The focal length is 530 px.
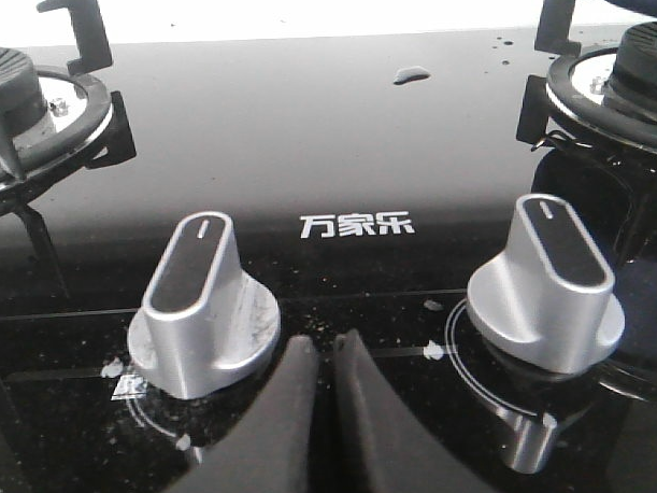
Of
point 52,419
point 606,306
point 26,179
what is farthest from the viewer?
point 26,179

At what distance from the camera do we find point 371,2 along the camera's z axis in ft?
1.688

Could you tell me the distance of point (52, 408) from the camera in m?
0.155

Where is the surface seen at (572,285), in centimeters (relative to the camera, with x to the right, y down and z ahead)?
(5.7, 0.9, 12.6)

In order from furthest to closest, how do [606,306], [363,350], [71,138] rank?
[71,138] → [606,306] → [363,350]

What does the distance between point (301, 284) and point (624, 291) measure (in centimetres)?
11.0

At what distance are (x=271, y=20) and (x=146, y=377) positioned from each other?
1.437 ft

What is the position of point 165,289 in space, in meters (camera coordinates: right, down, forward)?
(-0.040, 0.010, 0.129)

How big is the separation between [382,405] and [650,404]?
0.345 feet

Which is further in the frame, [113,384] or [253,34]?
[253,34]

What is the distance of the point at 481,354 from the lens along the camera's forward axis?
0.161m

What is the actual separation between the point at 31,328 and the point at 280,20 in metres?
0.405

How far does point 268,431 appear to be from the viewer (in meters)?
0.075

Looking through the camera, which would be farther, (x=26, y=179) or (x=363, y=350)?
(x=26, y=179)

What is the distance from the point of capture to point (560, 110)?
29.6 cm

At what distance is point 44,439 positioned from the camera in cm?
14.6

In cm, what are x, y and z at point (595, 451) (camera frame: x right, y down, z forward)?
(6.7, 5.2, 13.8)

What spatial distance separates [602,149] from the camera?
10.42 inches

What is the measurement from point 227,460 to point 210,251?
8.0cm

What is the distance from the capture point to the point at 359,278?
0.195 metres

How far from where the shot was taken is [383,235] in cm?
21.6

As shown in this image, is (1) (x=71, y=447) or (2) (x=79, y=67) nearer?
(1) (x=71, y=447)

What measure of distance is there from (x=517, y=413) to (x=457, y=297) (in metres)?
0.047
